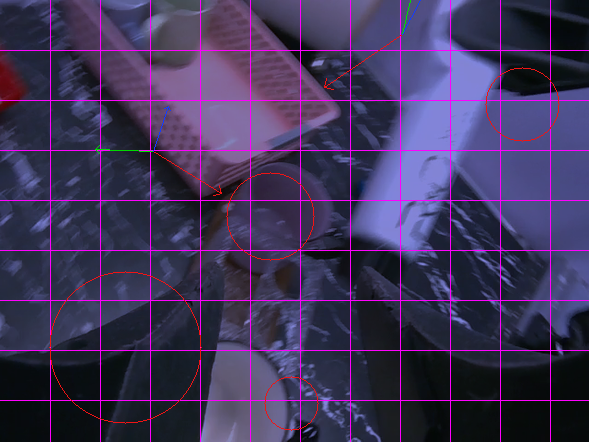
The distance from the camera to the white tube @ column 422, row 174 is 16.2cm.
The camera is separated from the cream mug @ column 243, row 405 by 25.5cm.
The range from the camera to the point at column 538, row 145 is 71.1cm.
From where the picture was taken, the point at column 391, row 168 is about 16.5cm away.
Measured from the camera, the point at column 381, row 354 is 10.6cm away.
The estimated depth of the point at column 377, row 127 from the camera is 70.3cm.
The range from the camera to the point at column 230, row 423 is 24.7cm.
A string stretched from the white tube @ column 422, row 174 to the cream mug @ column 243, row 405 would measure 18.7cm.
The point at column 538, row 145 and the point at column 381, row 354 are 75.4cm apart.
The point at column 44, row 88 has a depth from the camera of 44.1cm.
